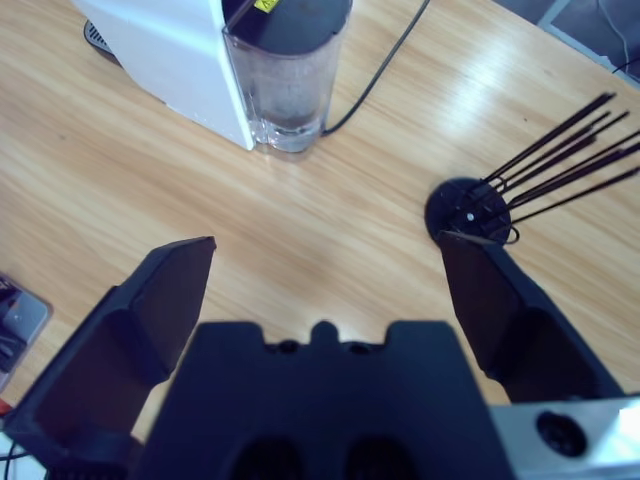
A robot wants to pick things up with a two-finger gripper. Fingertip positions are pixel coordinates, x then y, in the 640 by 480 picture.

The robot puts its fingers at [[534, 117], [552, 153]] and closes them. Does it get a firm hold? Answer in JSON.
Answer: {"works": false, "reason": "misses"}

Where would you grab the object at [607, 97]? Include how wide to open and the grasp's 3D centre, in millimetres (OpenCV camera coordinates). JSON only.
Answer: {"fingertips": [[563, 105], [584, 135]], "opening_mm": 29, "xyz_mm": [195, -105, 230]}

